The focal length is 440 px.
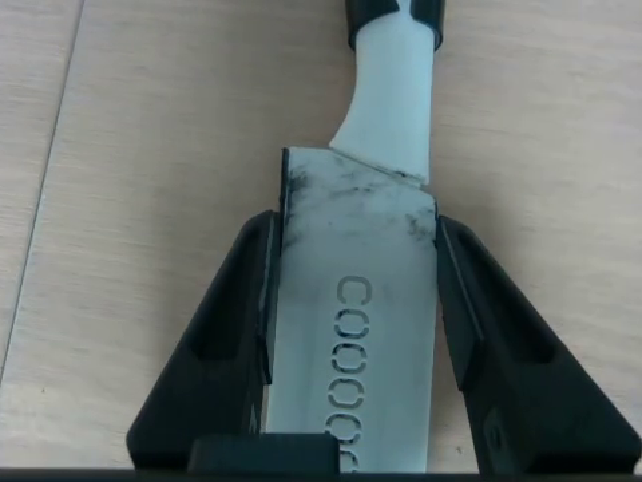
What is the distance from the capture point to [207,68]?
154 millimetres

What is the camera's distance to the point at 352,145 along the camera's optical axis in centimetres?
13.5

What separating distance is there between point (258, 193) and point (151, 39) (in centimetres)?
7.0

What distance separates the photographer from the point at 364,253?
0.416 ft

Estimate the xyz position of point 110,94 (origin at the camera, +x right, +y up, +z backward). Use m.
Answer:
(-0.073, 0.051, -0.151)

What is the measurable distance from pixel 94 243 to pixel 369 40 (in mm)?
109

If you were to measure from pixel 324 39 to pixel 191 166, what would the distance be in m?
0.066

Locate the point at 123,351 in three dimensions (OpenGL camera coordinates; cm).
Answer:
(-6.1, -3.4, -13.5)

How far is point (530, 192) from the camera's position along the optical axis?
5.83 inches

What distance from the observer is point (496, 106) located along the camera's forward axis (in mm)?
154

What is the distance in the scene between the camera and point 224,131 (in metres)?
0.149

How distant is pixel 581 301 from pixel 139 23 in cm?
18.1

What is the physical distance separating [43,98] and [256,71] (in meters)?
0.074

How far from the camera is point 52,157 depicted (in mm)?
146

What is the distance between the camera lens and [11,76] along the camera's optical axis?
15.2 centimetres

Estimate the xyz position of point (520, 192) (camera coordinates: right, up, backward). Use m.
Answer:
(0.068, 0.017, -0.148)

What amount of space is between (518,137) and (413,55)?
1.90 inches

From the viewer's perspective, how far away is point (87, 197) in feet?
0.472
